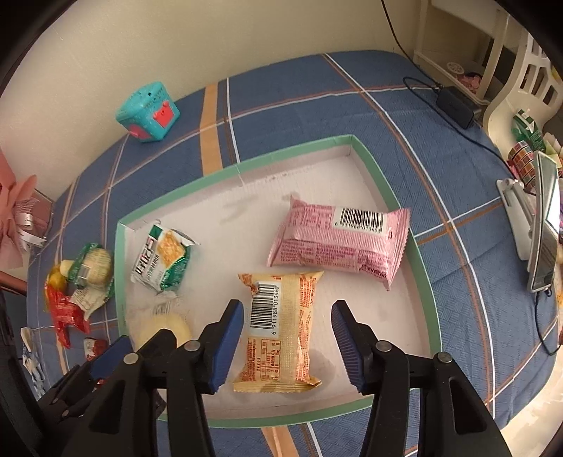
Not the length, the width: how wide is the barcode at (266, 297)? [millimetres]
18
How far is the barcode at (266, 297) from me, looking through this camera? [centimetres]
14.6
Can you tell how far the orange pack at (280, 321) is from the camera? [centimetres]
13.9
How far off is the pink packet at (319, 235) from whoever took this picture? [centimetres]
15.6
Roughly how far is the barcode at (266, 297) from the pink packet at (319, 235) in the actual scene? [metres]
0.058
